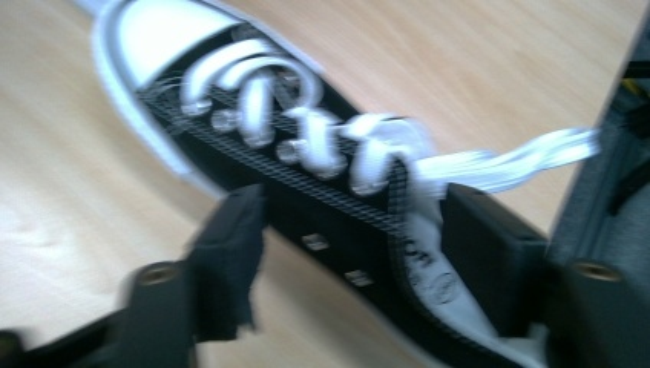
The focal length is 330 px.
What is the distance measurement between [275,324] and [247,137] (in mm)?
94

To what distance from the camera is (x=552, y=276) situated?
6.8 centimetres

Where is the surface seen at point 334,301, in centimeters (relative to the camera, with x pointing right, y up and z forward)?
(0.6, -6.1, 17.5)

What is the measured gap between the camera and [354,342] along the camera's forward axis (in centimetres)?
17.1

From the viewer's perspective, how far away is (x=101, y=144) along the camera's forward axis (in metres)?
0.173

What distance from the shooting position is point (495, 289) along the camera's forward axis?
7.5cm

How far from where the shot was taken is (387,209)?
12.3 cm

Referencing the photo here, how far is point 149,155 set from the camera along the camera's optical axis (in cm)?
17.7

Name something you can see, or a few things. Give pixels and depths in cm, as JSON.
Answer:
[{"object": "sneaker", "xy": [307, 154], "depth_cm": 13.5}]

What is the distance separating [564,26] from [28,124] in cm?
38.1

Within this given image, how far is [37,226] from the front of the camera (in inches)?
6.16

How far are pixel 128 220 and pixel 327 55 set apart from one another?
0.152 m

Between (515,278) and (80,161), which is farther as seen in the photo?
(80,161)

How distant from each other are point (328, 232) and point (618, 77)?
0.299 meters

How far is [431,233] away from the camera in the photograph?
0.413ft

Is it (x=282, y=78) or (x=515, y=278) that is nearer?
(x=515, y=278)

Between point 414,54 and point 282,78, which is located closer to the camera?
point 282,78

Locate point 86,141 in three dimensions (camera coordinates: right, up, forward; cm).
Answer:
(-12.3, 2.2, 17.2)
